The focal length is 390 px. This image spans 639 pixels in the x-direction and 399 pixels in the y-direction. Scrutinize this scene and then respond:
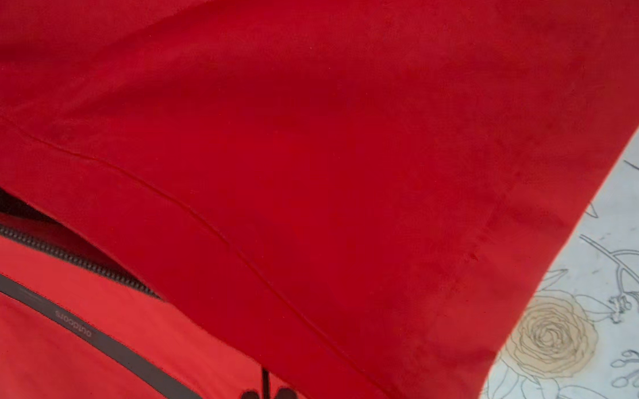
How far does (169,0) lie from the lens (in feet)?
0.575

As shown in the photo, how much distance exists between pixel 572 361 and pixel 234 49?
20.4 centimetres

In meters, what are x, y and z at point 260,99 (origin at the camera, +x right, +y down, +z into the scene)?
(-0.027, -0.041, 0.168)

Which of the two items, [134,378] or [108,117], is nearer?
[108,117]

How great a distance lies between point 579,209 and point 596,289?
3.7cm

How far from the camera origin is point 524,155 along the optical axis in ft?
0.561

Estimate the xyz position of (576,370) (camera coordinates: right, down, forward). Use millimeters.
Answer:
(116, 73, 197)

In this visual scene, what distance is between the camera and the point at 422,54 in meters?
0.163

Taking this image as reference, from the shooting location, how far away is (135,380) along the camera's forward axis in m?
0.209

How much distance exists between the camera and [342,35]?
16.3 centimetres

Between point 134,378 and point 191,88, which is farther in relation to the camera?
point 134,378

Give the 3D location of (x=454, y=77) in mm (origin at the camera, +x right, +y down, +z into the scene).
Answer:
(53, -46, 165)

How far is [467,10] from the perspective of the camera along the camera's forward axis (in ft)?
0.526

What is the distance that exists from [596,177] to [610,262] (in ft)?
0.124

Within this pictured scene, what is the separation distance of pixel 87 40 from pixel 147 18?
0.116ft

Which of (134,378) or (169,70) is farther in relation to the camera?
(134,378)

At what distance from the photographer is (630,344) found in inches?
7.53

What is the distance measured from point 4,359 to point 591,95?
33.1 cm

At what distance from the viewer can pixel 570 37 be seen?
0.164 metres

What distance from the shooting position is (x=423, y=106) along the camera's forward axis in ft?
0.545
